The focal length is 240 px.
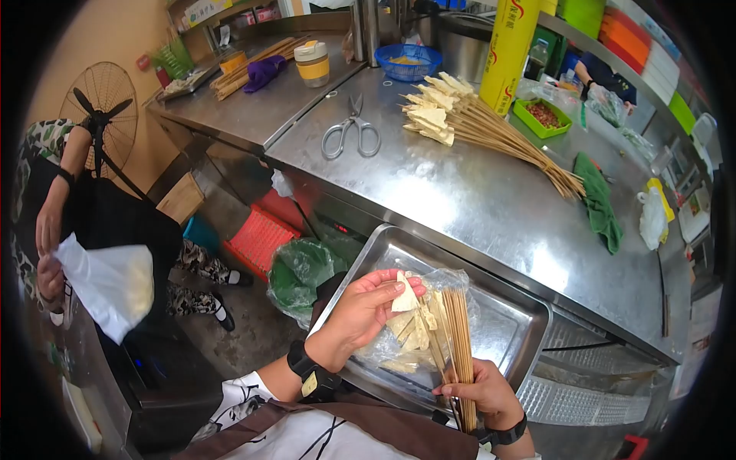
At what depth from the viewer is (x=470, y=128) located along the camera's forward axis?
425 millimetres

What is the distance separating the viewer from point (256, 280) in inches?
43.78

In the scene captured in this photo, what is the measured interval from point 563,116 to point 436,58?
17.18 inches

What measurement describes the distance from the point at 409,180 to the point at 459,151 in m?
0.126

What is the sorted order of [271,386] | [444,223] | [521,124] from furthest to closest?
[521,124] → [444,223] → [271,386]

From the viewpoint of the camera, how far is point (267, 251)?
87.7 centimetres

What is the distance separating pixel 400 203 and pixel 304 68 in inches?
17.23

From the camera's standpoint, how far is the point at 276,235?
907 millimetres

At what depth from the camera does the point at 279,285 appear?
0.814m

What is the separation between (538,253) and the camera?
307 mm

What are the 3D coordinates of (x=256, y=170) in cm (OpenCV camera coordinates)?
(-56.0, -25.5, 104.9)

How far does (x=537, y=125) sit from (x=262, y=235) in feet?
3.362

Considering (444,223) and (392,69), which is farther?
(392,69)

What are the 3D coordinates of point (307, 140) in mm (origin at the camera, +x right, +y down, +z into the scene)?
(-130, -170, 460)

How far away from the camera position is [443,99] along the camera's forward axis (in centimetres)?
38.7

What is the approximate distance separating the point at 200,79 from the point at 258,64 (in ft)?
1.438

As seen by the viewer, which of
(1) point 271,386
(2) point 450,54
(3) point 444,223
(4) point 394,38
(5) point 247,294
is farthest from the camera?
(5) point 247,294

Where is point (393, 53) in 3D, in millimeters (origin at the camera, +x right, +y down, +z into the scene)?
(73, -519, 587)

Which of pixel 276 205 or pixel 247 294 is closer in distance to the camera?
pixel 276 205

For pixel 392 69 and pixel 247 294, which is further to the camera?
pixel 247 294

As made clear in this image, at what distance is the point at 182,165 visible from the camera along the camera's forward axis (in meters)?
1.371

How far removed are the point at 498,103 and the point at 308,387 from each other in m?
0.629

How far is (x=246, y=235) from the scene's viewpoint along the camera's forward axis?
3.023ft
